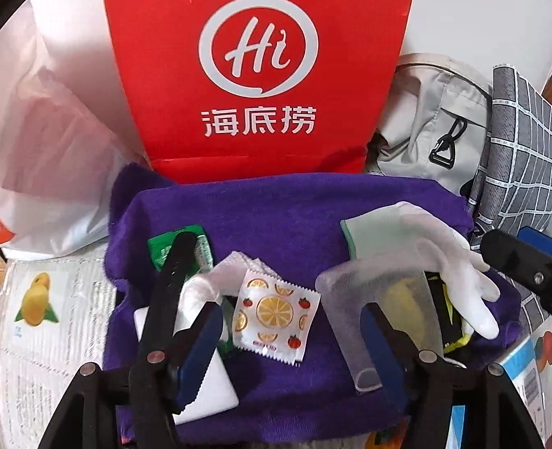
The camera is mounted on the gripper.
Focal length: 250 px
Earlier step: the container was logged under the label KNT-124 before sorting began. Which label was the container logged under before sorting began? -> KNT-124
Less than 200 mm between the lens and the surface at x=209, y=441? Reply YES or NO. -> YES
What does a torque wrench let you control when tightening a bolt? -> It lets you control how much twisting force is applied to the bolt.
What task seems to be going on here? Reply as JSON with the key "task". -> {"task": "picking up or placing items in a purple container"}
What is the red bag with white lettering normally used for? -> carrying goods
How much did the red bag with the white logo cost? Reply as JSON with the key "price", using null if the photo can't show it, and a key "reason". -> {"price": null, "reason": "the photo does not show what the bag cost"}
